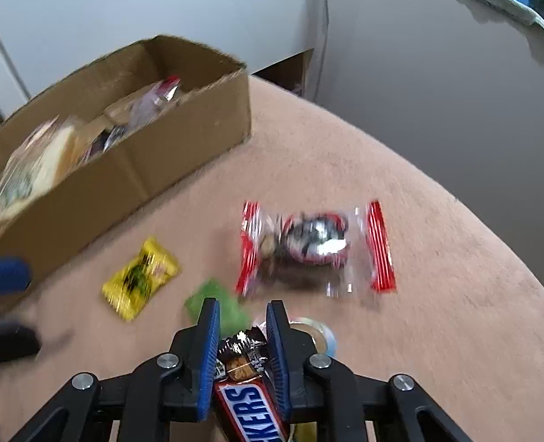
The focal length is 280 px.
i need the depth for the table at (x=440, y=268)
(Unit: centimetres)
That's 16.2 cm.
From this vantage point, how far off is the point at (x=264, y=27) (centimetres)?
Roughly 46.9 cm from the viewpoint.
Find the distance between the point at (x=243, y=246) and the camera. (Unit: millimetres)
Depth: 152 mm.
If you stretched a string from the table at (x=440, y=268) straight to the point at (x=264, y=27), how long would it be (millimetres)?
My estimate is 538 mm.
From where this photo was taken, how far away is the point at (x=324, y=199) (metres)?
Estimated at 0.189 m.
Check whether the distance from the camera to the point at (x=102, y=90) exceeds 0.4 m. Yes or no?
no
